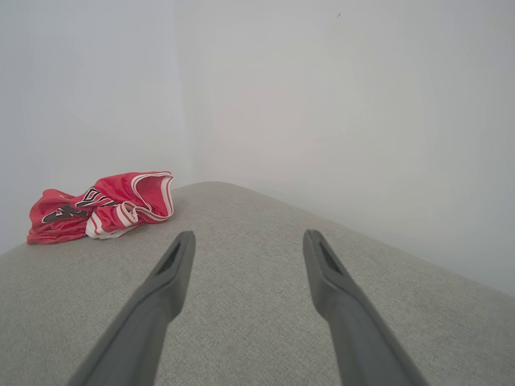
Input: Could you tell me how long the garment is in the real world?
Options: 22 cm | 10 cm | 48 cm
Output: 22 cm
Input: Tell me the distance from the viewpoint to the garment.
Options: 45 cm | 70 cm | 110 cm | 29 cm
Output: 45 cm
